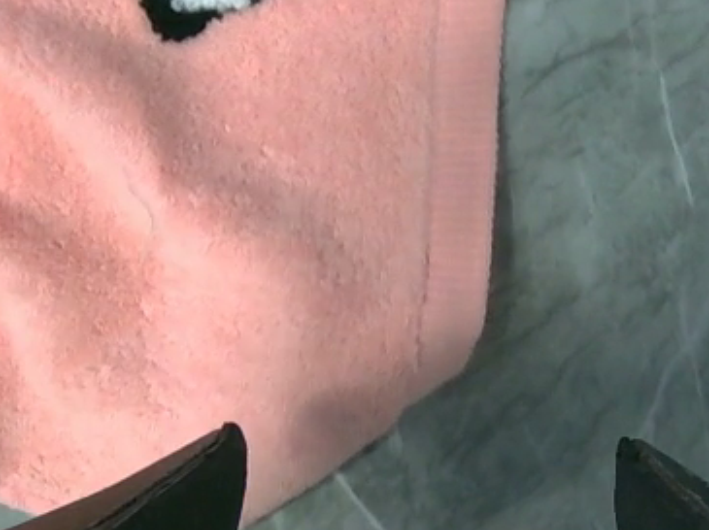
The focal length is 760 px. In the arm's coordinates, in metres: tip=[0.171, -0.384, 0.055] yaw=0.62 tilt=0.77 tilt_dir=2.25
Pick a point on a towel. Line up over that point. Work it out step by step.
Towel: at (169, 134)
Spot straight below the gripper: (446, 413)
Offset right in the image ≈ -0.065 m
Offset up in the image ≈ 0.067 m
Image right, in the arm's axes = (cos(yaw), sin(yaw)) = (cos(0.62), sin(0.62)) = (0.814, 0.581)
Image up, in the arm's axes = (-sin(yaw), cos(yaw)) = (-0.581, 0.814)
Move = offset right × image right + offset up × image up = -0.065 × (0.814, 0.581) + 0.067 × (-0.581, 0.814) = (-0.092, 0.017) m
Goal = tip + move = (0.171, -0.384) + (-0.092, 0.017) = (0.079, -0.367) m
Distance to move = √((-0.092)² + 0.017²) = 0.094 m
Lined up to begin with (within 0.02 m)? 0.094 ≥ 0.02, so no
